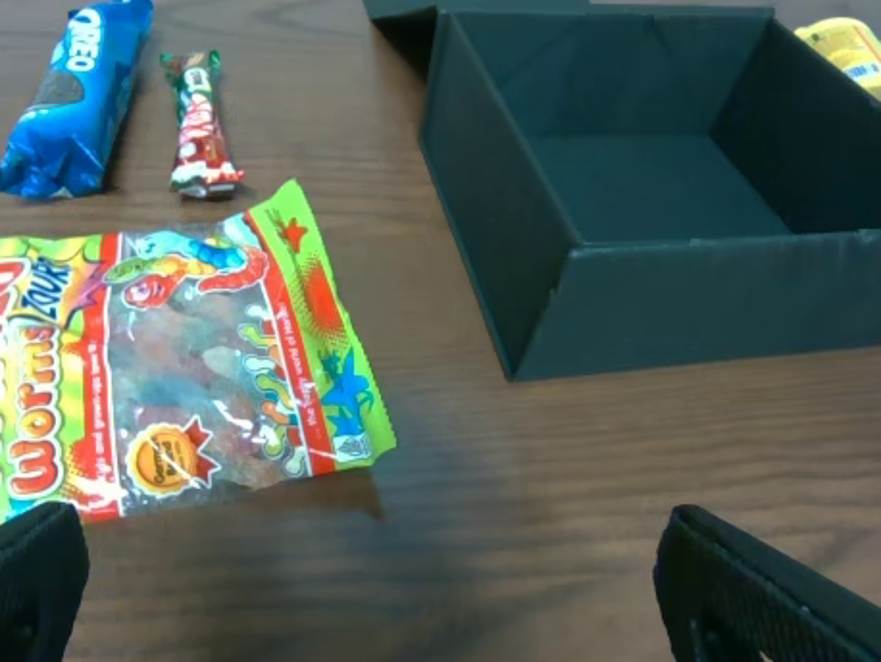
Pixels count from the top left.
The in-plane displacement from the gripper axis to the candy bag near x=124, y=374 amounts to 3.5 in to the left and 1.9 in down.
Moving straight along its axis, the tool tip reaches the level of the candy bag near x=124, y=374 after 5.0 in.
